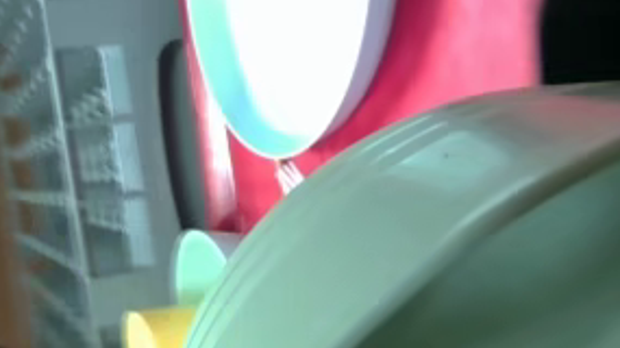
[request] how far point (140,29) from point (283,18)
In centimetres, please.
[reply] 14.6 centimetres
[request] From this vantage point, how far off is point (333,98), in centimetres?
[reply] 32.8 centimetres
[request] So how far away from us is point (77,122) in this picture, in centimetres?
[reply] 45.1 centimetres
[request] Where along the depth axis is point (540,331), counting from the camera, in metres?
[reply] 0.128 metres
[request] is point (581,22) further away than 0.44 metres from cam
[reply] no
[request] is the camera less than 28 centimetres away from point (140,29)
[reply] no
